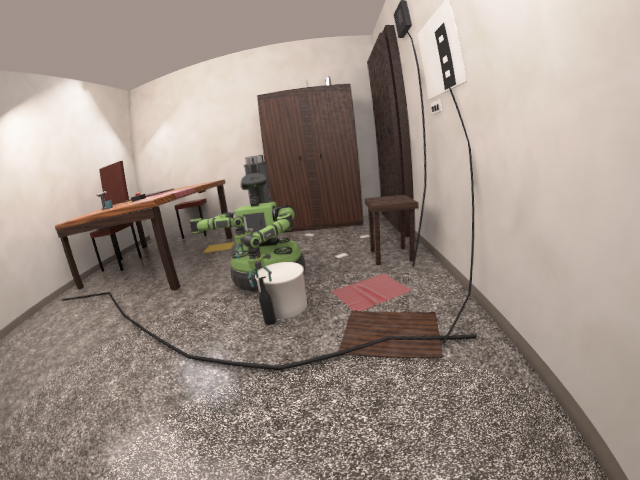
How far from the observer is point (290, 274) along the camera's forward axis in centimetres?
145.2

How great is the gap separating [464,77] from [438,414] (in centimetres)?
159.8

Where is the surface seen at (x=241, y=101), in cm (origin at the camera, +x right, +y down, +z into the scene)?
(-107.9, -190.4, 312.9)

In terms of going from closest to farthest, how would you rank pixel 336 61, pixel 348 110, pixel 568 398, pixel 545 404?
1. pixel 568 398
2. pixel 545 404
3. pixel 348 110
4. pixel 336 61

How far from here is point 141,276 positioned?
88.41 inches

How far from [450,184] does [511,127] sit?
74.9cm

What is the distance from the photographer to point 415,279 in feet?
5.59

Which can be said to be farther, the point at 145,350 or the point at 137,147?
the point at 137,147

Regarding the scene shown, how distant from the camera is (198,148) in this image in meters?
3.34

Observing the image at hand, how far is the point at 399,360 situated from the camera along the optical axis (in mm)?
1023

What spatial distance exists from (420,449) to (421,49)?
233.2cm

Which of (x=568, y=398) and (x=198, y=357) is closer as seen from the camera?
(x=568, y=398)

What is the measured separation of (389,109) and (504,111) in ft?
5.25

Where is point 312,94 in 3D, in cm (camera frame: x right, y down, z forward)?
(-8.6, -166.4, 266.5)

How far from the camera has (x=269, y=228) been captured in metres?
1.34

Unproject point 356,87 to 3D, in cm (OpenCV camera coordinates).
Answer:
(48.6, -203.0, 304.3)

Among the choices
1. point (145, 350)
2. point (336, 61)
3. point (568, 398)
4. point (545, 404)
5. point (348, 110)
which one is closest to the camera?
point (568, 398)

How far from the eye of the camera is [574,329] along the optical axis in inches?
21.81

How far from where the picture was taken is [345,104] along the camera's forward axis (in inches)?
106.03

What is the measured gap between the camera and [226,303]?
65.36 inches

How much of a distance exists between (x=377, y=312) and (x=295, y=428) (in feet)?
2.60

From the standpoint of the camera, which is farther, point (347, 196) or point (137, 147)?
point (137, 147)

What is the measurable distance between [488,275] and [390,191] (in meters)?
1.75
